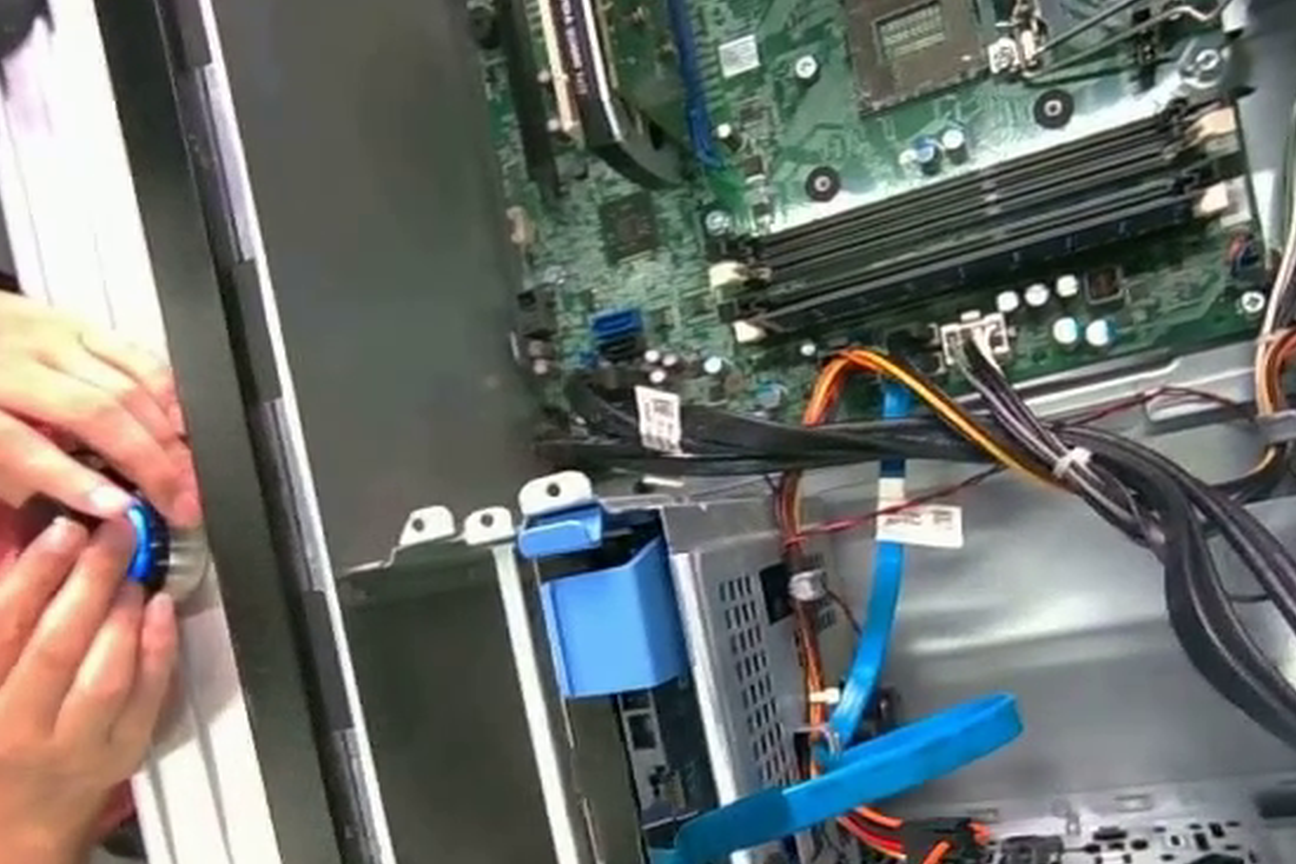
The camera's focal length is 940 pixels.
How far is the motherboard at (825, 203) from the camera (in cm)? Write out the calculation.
Real size ≈ 25.1 cm
Edges: (510, 203), (1250, 203)
Size in pixels = 1250 - 510 = 740 px
Depth = focal length * real size / size in pixels = 940 * 25.1 / 740 = 31.9 cm
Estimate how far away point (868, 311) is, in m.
0.30
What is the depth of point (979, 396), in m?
0.26
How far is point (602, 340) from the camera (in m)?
0.34
